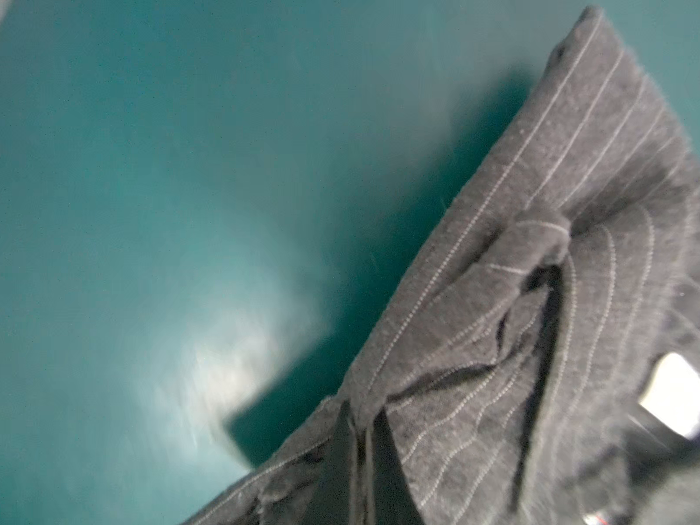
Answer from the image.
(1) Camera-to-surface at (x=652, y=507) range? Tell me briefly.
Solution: Maybe 13.6 cm.
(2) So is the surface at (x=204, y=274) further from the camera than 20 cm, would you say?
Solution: no
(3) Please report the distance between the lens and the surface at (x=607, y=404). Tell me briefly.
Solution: 12.2 cm, roughly.
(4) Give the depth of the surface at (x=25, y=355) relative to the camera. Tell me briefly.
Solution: 12.6 cm, roughly.
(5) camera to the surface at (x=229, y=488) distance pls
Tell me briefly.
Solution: Roughly 10.8 cm from the viewpoint.
